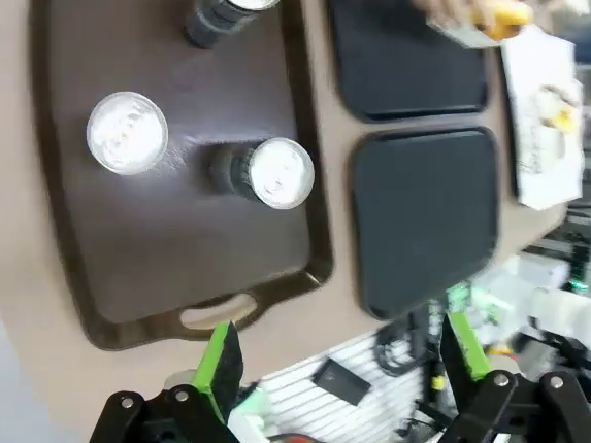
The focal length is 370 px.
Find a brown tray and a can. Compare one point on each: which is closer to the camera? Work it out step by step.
Brown tray: at (158, 246), depth ≈ 35.1 cm
Can: at (269, 172), depth ≈ 27.3 cm
Compare the depths: 27.3 < 35.1
Answer: can
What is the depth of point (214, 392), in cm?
9.9
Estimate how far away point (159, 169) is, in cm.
34.1
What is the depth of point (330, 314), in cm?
48.0
